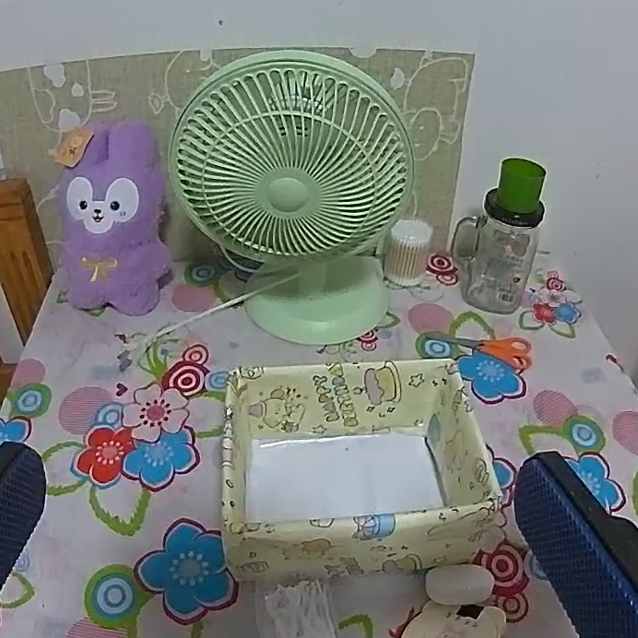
> Which way does the purple plush toy need to move, left or right, to be horizontally centred in the photo?
right
> To reach the purple plush toy, which way would the green fan need to slide across the image, right or left?
left
> For moving the box @ (x=379, y=395) to the purple plush toy, state the direction in the image: up or down.
up
> Horizontal direction for moving the purple plush toy to the box @ (x=379, y=395)? (left/right)
right
> Up or down: where is the green fan in the image relative to the box @ (x=379, y=395)?
up
> Is the 20 inches opening of the gripper too small for the green fan? True or false?
false
